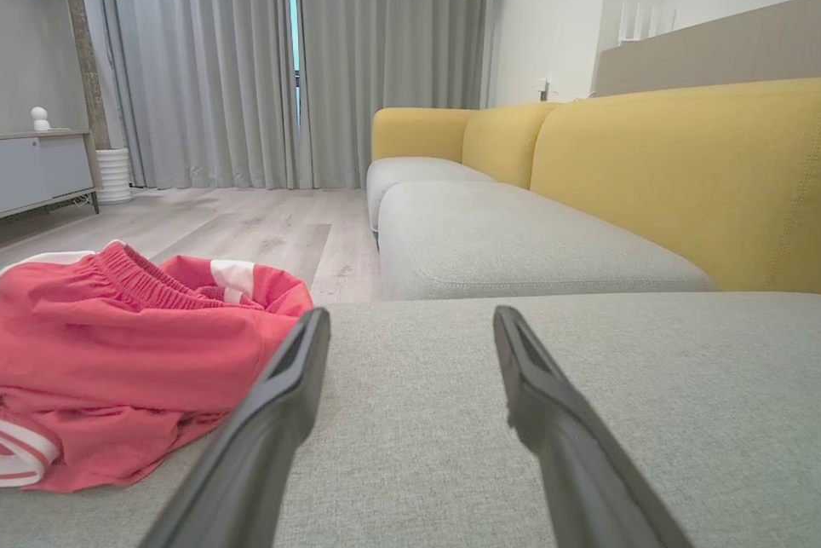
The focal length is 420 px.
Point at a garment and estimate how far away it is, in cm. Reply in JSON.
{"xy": [76, 361], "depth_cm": 21.6}
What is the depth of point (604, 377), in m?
0.323
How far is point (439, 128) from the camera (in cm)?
278.6
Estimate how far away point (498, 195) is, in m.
1.252
